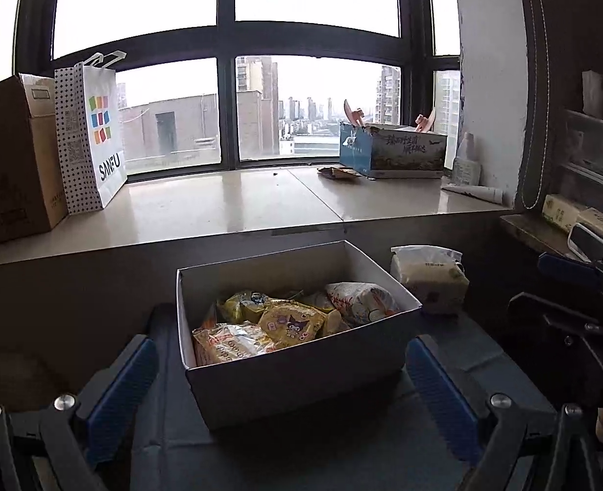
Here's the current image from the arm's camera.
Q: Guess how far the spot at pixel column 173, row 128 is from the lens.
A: Roughly 0.922 metres.
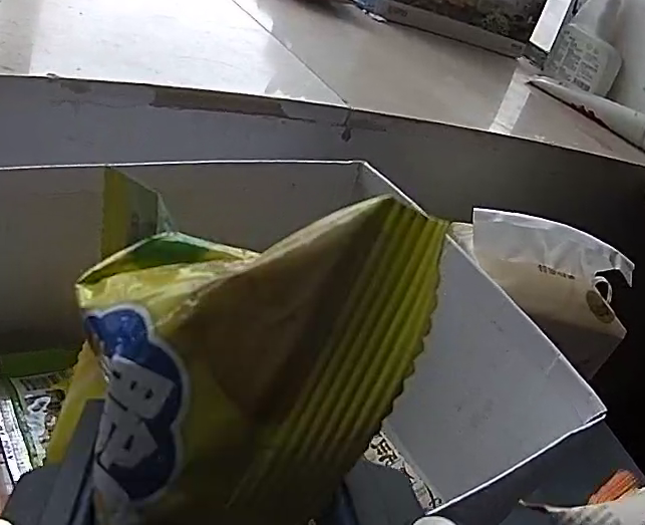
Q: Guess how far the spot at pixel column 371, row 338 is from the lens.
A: Roughly 0.091 metres.
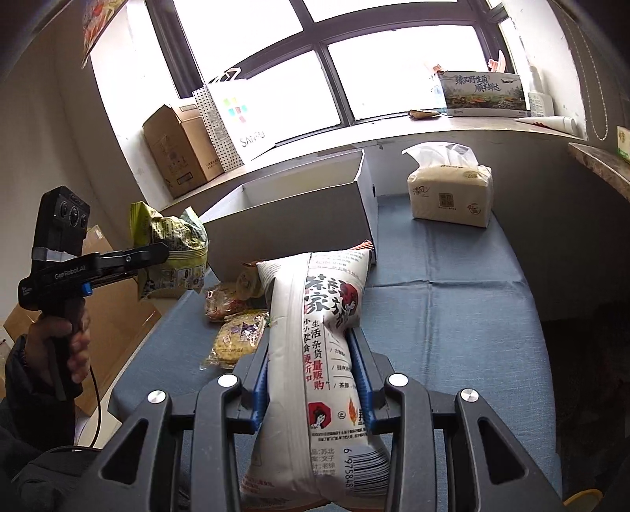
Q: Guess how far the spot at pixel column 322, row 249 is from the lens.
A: Roughly 0.333 metres.
